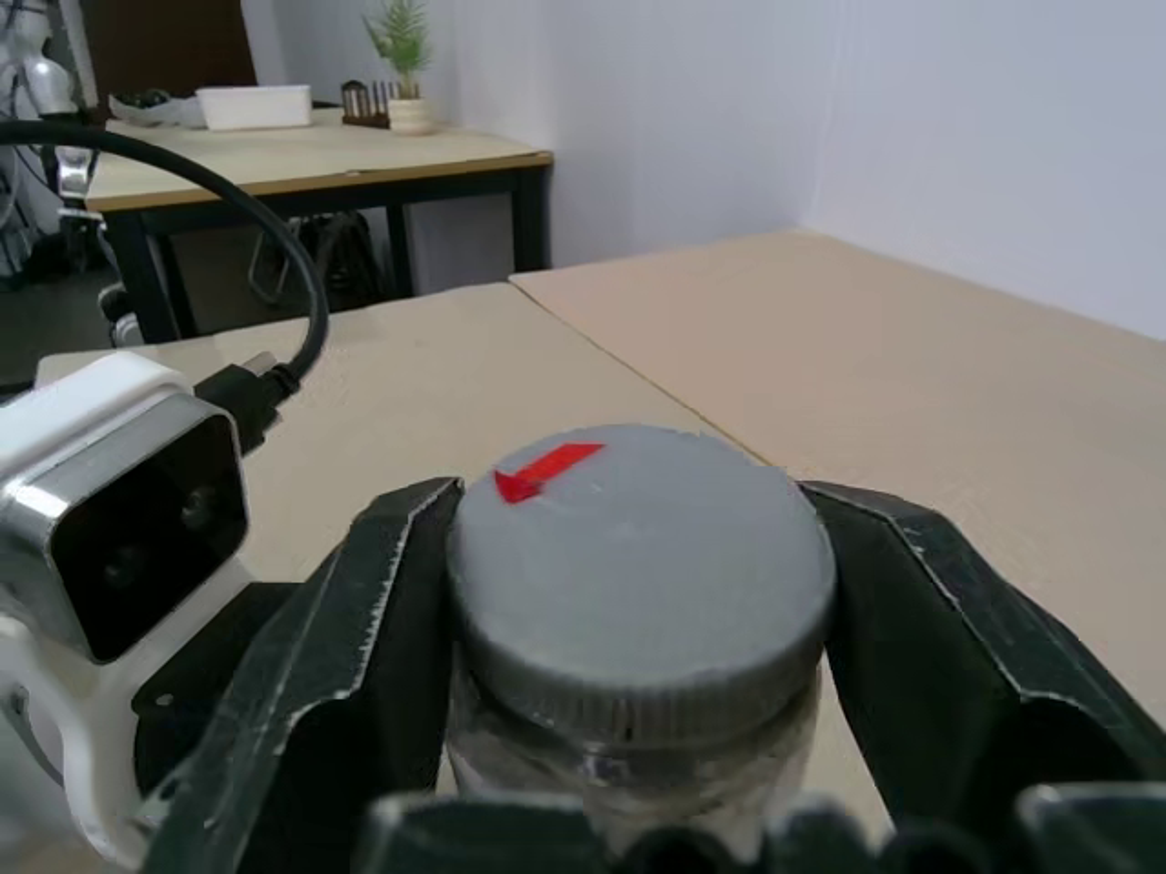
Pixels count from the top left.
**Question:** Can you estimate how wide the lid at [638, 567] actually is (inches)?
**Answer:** 1.7 in wide.

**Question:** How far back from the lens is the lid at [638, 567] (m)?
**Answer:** 0.081 m or so.

